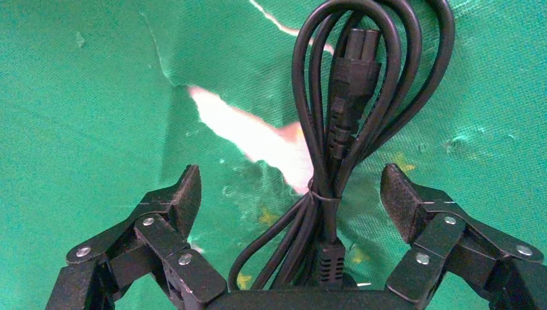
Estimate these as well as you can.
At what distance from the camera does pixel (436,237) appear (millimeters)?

The depth is 94 millimeters.

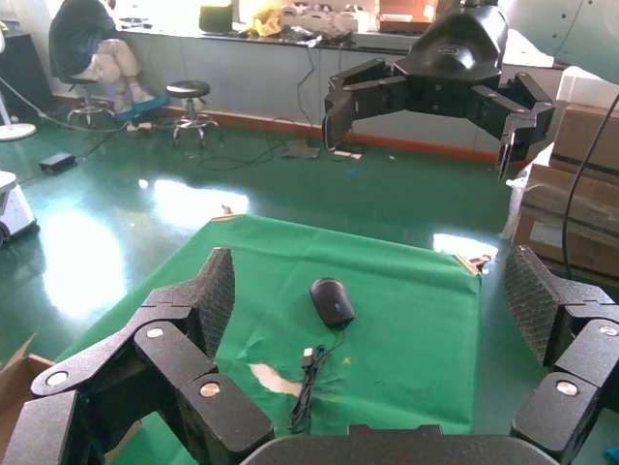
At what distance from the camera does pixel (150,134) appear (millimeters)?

The depth is 3932 millimeters.

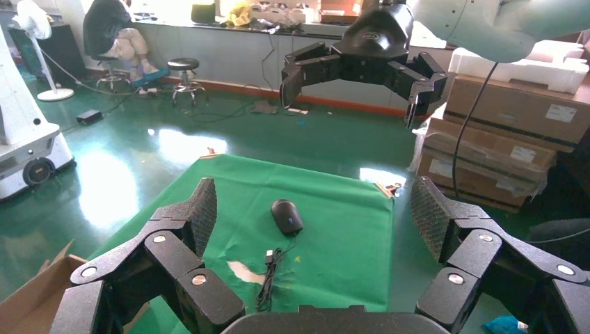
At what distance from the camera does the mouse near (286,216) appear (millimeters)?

The depth is 710 millimeters.

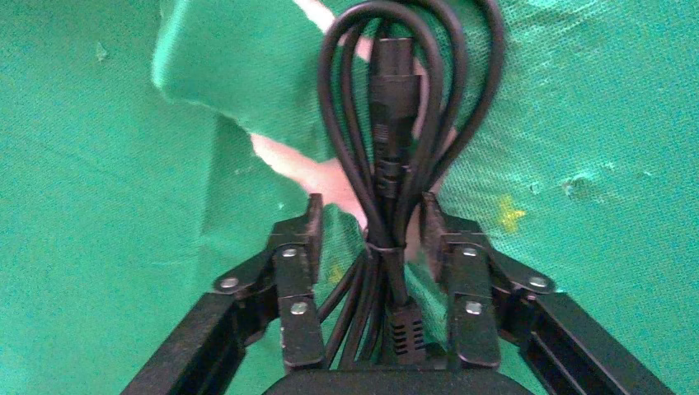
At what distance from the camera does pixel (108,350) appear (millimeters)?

The depth is 272 millimeters.

